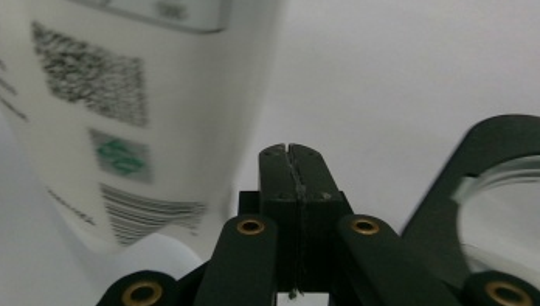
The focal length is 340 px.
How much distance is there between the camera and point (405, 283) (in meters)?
0.056

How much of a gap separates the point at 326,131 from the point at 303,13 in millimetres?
161

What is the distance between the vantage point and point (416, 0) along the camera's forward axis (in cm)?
31.0

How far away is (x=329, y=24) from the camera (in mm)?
306

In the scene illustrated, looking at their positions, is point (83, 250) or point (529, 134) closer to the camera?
point (529, 134)

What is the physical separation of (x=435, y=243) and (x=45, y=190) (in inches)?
9.55

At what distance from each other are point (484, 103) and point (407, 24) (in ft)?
0.352

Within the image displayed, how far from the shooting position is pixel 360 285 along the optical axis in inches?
2.37

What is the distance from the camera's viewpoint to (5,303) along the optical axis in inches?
6.97

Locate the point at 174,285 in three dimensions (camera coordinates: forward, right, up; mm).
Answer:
(58, -16, -23)

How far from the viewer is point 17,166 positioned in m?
0.248

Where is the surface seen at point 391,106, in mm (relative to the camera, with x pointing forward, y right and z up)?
(228, 81, 31)

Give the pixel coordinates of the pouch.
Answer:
(124, 101)

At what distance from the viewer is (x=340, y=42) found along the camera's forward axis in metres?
0.285

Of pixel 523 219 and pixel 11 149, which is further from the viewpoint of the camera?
pixel 11 149

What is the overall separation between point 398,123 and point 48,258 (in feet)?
0.744

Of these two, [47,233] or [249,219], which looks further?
[47,233]

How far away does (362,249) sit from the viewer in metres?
0.064
